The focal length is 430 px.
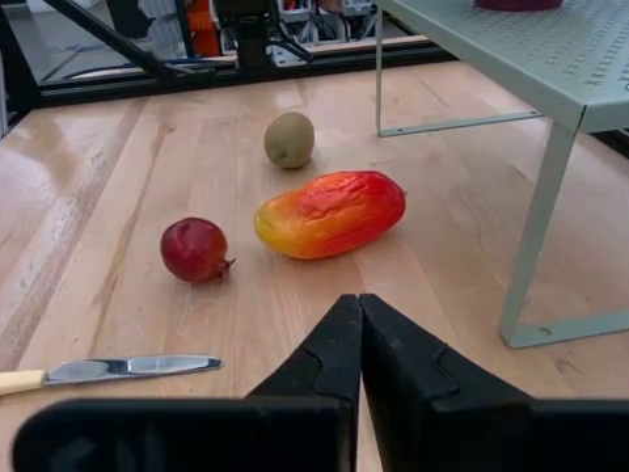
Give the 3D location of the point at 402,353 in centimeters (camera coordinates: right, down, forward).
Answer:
(1.5, 2.0, 7.1)

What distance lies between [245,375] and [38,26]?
4.006 meters

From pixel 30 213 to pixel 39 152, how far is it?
0.162m

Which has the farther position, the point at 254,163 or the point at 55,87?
the point at 55,87

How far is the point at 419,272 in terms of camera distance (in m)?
0.320

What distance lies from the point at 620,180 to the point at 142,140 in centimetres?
54.7

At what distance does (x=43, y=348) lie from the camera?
0.286m

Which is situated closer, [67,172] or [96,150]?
[67,172]

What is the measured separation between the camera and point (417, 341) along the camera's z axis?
2.99 inches

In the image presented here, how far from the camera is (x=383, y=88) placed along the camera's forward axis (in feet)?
2.088

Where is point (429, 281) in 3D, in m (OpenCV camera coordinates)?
(0.085, 0.034, 0.312)

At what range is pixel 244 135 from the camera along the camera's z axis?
541mm

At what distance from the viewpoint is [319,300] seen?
0.304 meters

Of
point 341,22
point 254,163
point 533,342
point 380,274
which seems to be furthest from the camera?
point 341,22

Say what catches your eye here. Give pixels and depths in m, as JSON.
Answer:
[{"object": "knife", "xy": [38, 380], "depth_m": 0.258}, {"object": "dark red ball", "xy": [195, 249], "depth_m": 0.304}]

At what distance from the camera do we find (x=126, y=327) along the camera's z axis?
29.6 cm

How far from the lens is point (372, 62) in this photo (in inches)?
28.00

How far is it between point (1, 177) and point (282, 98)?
14.79 inches
